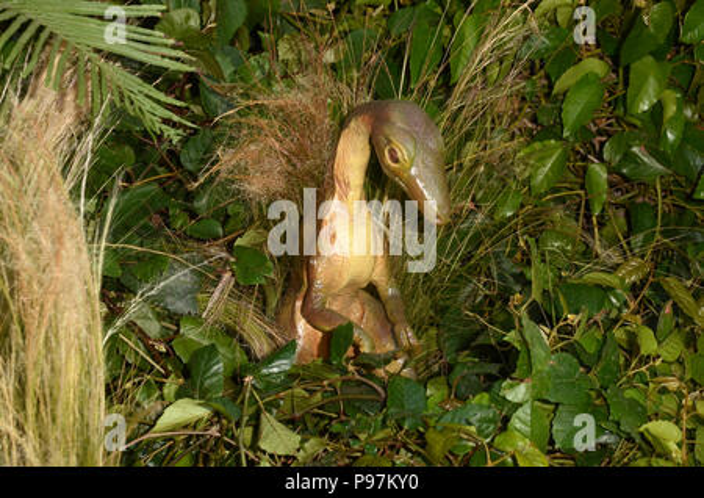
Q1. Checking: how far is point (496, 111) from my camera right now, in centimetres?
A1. 196 centimetres

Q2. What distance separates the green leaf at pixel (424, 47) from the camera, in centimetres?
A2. 191 centimetres

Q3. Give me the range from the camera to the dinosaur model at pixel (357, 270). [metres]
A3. 1.65 metres

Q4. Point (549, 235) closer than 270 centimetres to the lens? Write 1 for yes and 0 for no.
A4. 1

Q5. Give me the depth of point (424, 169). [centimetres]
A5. 151 centimetres

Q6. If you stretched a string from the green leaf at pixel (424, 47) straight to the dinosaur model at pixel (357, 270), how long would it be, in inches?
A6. 17 inches

